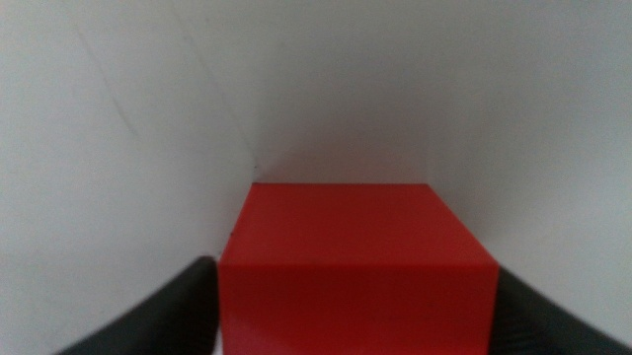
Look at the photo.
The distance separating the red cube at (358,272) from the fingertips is 38 millimeters.
